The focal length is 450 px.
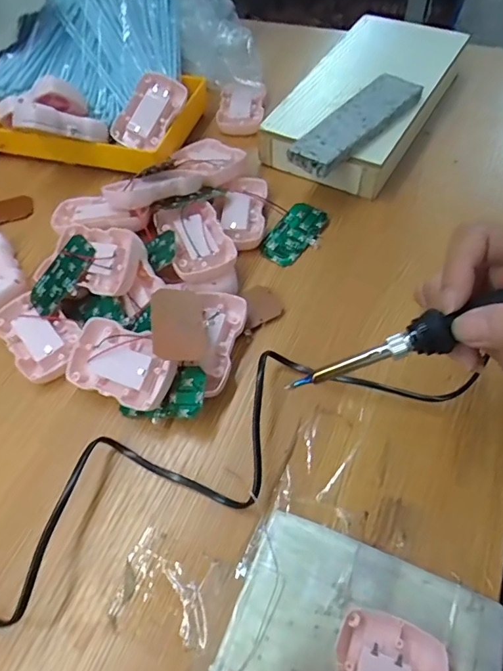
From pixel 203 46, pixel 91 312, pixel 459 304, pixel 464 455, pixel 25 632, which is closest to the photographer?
pixel 459 304

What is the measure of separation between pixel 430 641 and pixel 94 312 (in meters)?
0.319

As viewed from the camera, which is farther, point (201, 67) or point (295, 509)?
point (201, 67)

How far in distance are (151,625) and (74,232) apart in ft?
0.993

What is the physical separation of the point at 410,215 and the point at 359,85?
0.518 feet

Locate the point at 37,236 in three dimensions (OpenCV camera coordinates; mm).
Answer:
(-218, -101, 456)

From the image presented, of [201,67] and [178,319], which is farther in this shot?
[201,67]

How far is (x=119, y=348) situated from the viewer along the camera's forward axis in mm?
340

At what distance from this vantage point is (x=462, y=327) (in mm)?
220

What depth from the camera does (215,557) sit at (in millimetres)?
288

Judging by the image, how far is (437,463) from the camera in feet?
1.032

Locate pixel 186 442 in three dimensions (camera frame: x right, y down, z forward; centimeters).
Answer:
(-4.8, 7.8, 33.3)

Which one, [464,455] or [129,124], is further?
[129,124]

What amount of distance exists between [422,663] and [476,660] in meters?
0.032

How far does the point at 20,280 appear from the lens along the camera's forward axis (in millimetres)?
409

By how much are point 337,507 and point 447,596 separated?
0.076 metres

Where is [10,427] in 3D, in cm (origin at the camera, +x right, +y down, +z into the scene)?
(-18.6, 7.0, 34.8)

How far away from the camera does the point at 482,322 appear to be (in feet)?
0.709

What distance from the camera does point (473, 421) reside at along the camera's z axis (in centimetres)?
32.6

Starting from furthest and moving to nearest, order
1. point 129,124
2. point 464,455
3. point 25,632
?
point 129,124
point 464,455
point 25,632

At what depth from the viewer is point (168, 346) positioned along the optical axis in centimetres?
31.8

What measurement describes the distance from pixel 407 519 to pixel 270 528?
88 mm

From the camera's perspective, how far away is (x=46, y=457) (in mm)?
331
